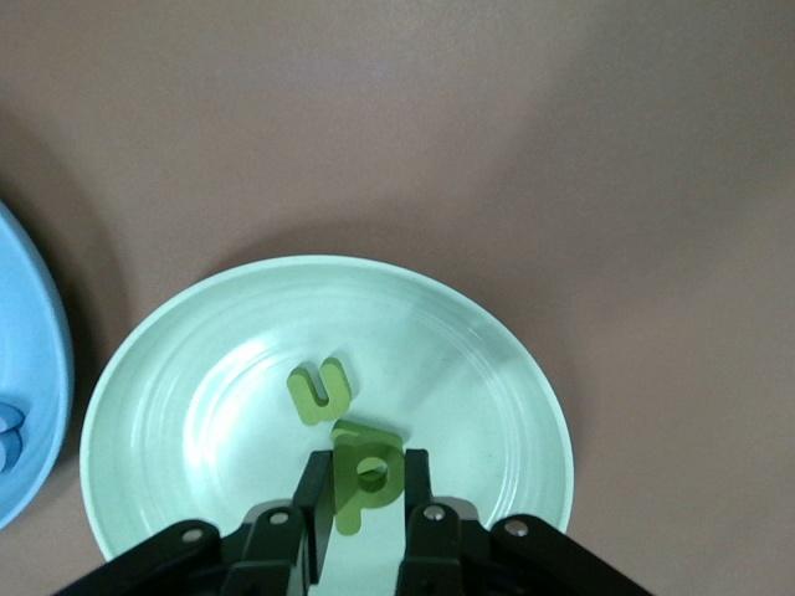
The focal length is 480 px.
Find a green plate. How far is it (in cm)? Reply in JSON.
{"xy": [194, 433], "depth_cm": 21.1}
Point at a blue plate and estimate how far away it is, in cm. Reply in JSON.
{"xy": [37, 373], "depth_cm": 20.1}
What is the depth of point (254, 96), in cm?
18.3
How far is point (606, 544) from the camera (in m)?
0.234
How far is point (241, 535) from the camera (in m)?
0.116
